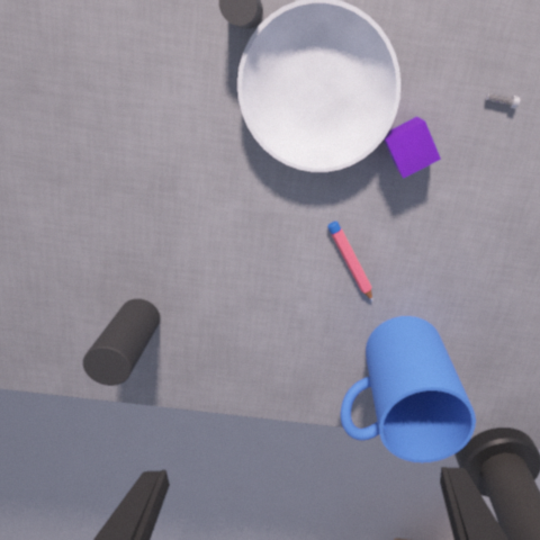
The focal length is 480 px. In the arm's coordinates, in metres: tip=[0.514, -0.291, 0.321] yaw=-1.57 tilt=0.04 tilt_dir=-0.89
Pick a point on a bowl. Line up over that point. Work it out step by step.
Bowl: pixel (318, 84)
Going straight down, the gripper lands at: (309, 194)
Offset right in the picture ≈ 0.010 m
Offset up in the picture ≈ 0.090 m
Picture right, in the arm's axes = (cos(yaw), sin(yaw)) = (cos(-1.57), sin(-1.57)) = (0.001, -1.000)
Picture up, in the arm's axes = (-sin(yaw), cos(yaw)) = (1.000, 0.001)
Move = offset right × picture right + offset up × picture up = 0.010 × (0.001, -1.000) + 0.090 × (1.000, 0.001) = (0.090, -0.010) m
New position = tip + move = (0.514, -0.291) + (0.090, -0.010) = (0.604, -0.301) m
Distance to move = √(0.090² + (-0.010)²) = 0.091 m
Already lined up (within 0.02 m)? 0.091 ≥ 0.02, so no
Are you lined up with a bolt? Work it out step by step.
Bolt: pixel (503, 99)
Going straight down, the gripper lands at: (309, 194)
Offset right in the picture ≈ 0.160 m
Offset up in the picture ≈ 0.076 m
Picture right, in the arm's axes = (cos(yaw), sin(yaw)) = (cos(-1.57), sin(-1.57)) = (0.001, -1.000)
Picture up, in the arm's axes = (-sin(yaw), cos(yaw)) = (1.000, 0.001)
Move = offset right × picture right + offset up × picture up = 0.160 × (0.001, -1.000) + 0.076 × (1.000, 0.001) = (0.076, -0.160) m
New position = tip + move = (0.514, -0.291) + (0.076, -0.160) = (0.590, -0.451) m
Distance to move = √(0.076² + (-0.160)²) = 0.177 m
Lined up (within 0.02 m)? 0.177 ≥ 0.02, so no
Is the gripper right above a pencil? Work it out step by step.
Pencil: pixel (350, 258)
Going straight down, the gripper lands at: (309, 194)
Offset right in the picture ≈ 0.035 m
Offset up in the picture ≈ -0.058 m
Picture right, in the arm's axes = (cos(yaw), sin(yaw)) = (cos(-1.57), sin(-1.57)) = (0.001, -1.000)
Picture up, in the arm's axes = (-sin(yaw), cos(yaw)) = (1.000, 0.001)
Move = offset right × picture right + offset up × picture up = 0.035 × (0.001, -1.000) + (-0.058) × (1.000, 0.001) = (-0.058, -0.035) m
New position = tip + move = (0.514, -0.291) + (-0.058, -0.035) = (0.456, -0.326) m
Distance to move = √((-0.058)² + (-0.035)²) = 0.068 m
Lined up (within 0.02 m)? 0.068 ≥ 0.02, so no
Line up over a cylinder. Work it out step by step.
Cylinder: pixel (242, 12)
Going straight down, the gripper lands at: (309, 194)
Offset right in the picture ≈ -0.041 m
Offset up in the picture ≈ 0.140 m
Picture right, in the arm's axes = (cos(yaw), sin(yaw)) = (cos(-1.57), sin(-1.57)) = (0.001, -1.000)
Picture up, in the arm's axes = (-sin(yaw), cos(yaw)) = (1.000, 0.001)
Move = offset right × picture right + offset up × picture up = -0.041 × (0.001, -1.000) + 0.140 × (1.000, 0.001) = (0.140, 0.041) m
New position = tip + move = (0.514, -0.291) + (0.140, 0.041) = (0.654, -0.250) m
Distance to move = √(0.140² + 0.041²) = 0.146 m
Already lined up (within 0.02 m)? 0.146 ≥ 0.02, so no
